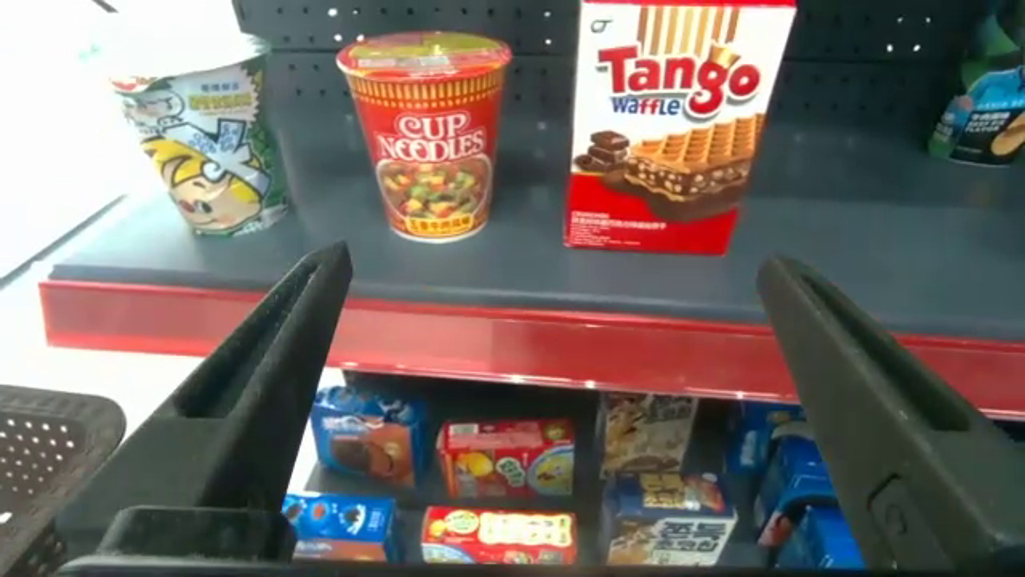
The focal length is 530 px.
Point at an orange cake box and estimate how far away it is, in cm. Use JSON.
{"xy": [503, 457], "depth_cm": 59.6}
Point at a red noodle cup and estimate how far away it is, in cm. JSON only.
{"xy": [425, 77], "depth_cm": 25.3}
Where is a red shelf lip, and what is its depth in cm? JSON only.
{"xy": [582, 350], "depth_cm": 27.8}
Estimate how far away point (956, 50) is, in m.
0.444
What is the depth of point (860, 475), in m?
0.088
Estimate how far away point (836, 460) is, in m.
0.096
